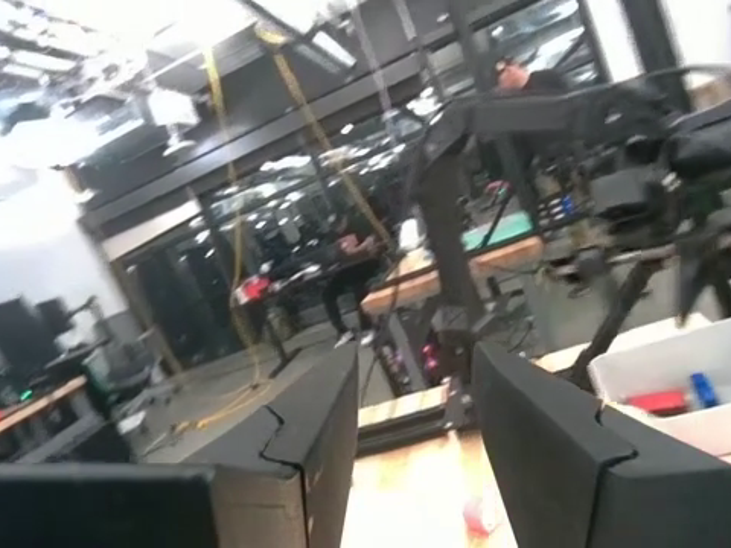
(1) What's the distance to the point at 644,329 from the camera position in metres? Reply in plain English.
Solution: I'd say 0.84 m.
(2) Could you estimate how far the point at 90,40 is from the camera in metres? Reply in plain English.
Solution: About 3.53 m.
(3) Which sits in front relative to the camera, the point at 655,346 or the point at 15,206? Reply in plain English.
Solution: the point at 655,346
